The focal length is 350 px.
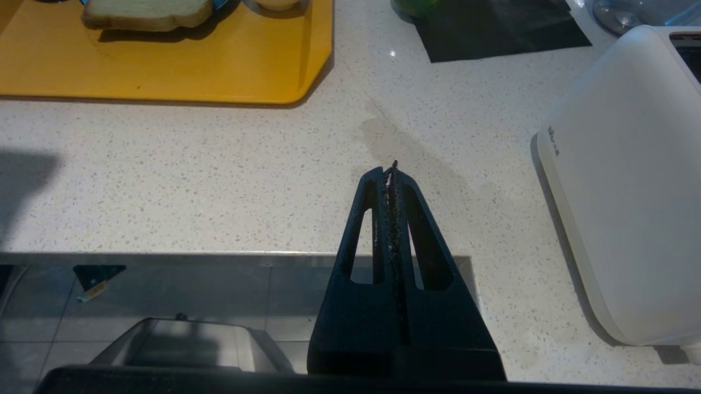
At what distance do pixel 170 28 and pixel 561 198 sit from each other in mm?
473

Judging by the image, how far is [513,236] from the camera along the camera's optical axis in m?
0.355

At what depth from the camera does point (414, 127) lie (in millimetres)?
408

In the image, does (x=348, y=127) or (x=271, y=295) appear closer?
(x=348, y=127)

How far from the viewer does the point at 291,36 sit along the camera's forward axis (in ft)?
1.515

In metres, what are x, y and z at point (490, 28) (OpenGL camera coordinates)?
(0.198, 0.245, -0.502)

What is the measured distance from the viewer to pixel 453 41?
482mm

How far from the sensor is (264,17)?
0.473 meters

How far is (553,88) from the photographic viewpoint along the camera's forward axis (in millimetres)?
456

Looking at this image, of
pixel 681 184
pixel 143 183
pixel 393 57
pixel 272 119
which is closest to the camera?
pixel 681 184

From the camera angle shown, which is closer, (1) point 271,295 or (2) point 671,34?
(2) point 671,34

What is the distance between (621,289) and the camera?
0.905 feet

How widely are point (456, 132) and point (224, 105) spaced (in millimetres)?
268

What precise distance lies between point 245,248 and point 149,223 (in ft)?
0.308

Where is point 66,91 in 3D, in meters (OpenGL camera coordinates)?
(-0.319, 0.121, -0.391)

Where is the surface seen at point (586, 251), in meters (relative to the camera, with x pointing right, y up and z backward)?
(0.209, -0.046, -0.312)

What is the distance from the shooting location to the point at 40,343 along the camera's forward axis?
1.033 meters

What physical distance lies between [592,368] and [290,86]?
0.416 metres

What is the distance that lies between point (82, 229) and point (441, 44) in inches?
18.37

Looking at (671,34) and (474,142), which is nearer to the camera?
(671,34)

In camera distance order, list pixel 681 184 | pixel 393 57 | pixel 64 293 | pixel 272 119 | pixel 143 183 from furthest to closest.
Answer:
pixel 64 293
pixel 393 57
pixel 272 119
pixel 143 183
pixel 681 184

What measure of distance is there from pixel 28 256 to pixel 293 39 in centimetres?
36.6

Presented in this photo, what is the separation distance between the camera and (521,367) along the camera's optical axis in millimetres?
301
